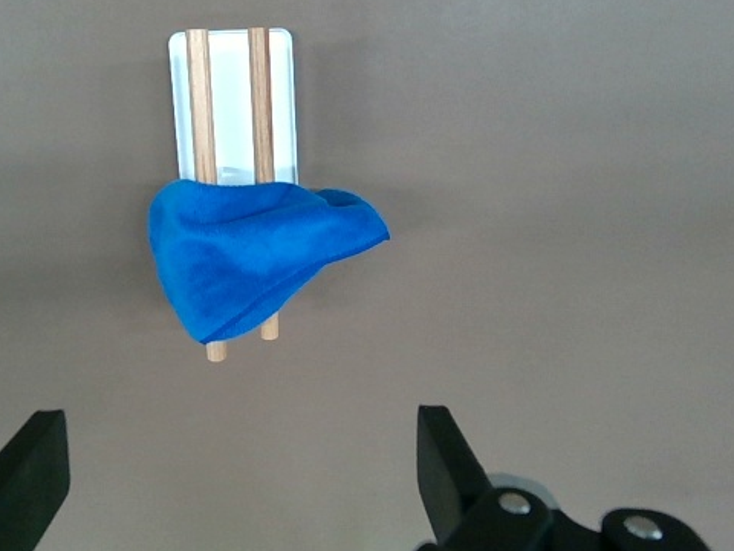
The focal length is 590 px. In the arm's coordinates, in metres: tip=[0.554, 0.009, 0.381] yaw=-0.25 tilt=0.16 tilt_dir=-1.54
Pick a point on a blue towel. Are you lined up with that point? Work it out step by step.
Blue towel: pixel (236, 248)
Going straight down, the gripper lands at: (251, 194)
Offset right in the image ≈ -0.011 m
Offset up in the image ≈ -0.034 m
Image right, in the arm's axes = (cos(yaw), sin(yaw)) = (cos(-0.25), sin(-0.25)) = (0.969, -0.247)
Image up, in the arm's axes = (-sin(yaw), cos(yaw)) = (0.247, 0.969)
Move = offset right × image right + offset up × image up = -0.011 × (0.969, -0.247) + (-0.034) × (0.247, 0.969) = (-0.019, -0.030) m
Goal = tip + move = (0.554, 0.009) + (-0.019, -0.030) = (0.535, -0.021) m
Length of the move = √((-0.019)² + (-0.030)²) = 0.036 m
Lined up (within 0.02 m)? 0.036 ≥ 0.02, so no
